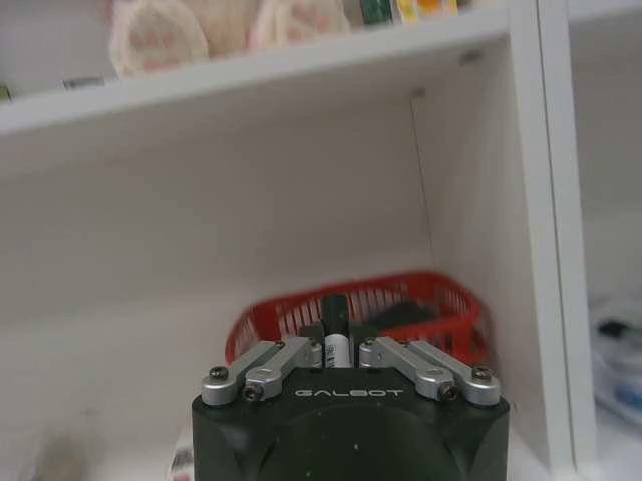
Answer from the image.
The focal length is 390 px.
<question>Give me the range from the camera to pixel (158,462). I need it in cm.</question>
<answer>40.9 cm, roughly.</answer>
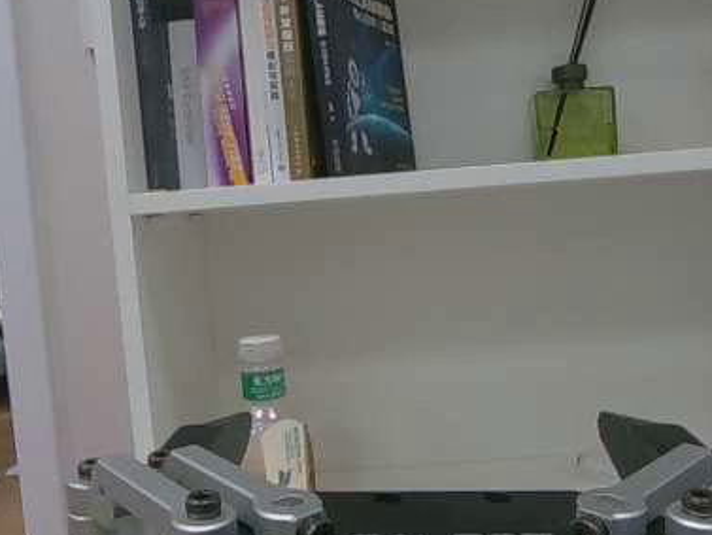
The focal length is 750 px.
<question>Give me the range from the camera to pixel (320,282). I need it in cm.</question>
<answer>89.6 cm, roughly.</answer>
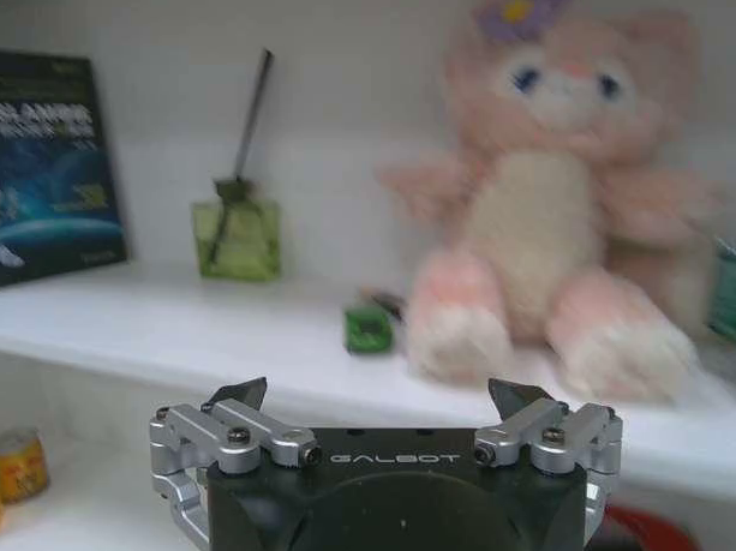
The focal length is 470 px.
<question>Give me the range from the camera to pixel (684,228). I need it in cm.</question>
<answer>7.4 cm, roughly.</answer>
